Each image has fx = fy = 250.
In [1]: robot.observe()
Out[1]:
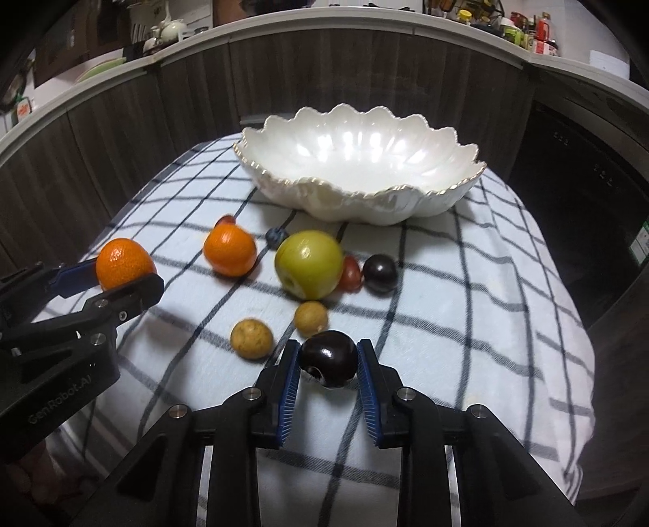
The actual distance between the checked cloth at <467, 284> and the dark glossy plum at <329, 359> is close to 145 millimetres.
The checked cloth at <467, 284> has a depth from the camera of 185 millimetres.
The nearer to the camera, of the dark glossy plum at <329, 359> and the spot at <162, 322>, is the dark glossy plum at <329, 359>.
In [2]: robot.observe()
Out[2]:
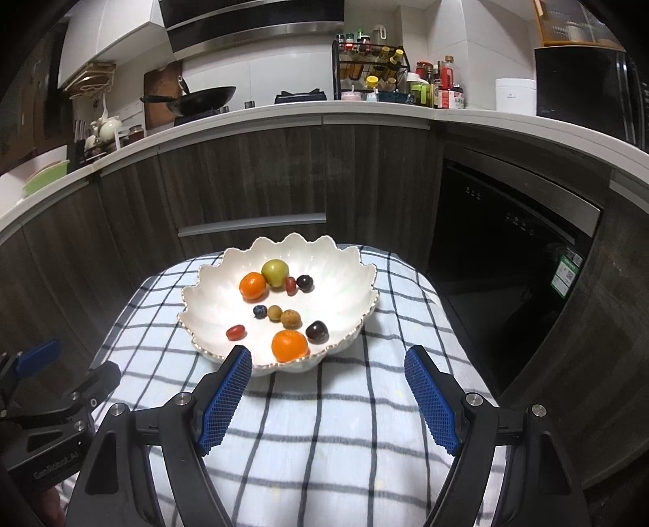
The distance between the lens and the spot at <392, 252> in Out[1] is 212 millimetres.
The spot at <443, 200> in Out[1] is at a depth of 182 millimetres.
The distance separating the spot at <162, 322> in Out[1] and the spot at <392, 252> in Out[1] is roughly 201 millimetres.
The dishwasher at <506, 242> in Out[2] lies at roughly 462 millimetres from the camera.
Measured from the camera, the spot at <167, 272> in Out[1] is 200 millimetres away.
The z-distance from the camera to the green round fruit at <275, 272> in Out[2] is 396 millimetres.
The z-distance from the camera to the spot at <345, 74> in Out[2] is 897 millimetres.
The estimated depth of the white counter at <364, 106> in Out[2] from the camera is 612 millimetres.
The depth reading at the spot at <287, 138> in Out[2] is 682 millimetres.
